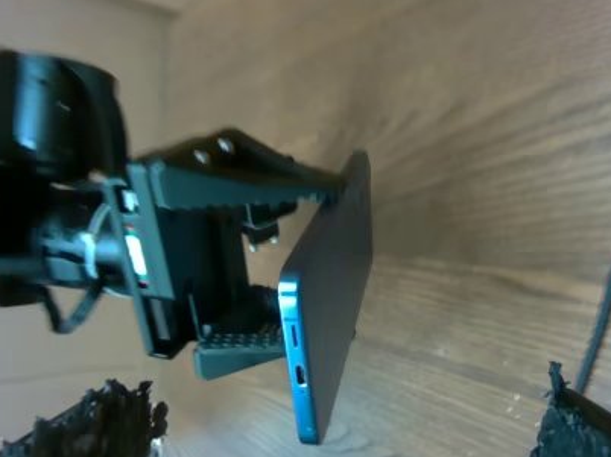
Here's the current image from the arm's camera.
Is the phone within 0.013 m of the gripper's line of approach?
Answer: No
What's the depth to the phone (metres)? Leave out the unit.
Answer: 0.189
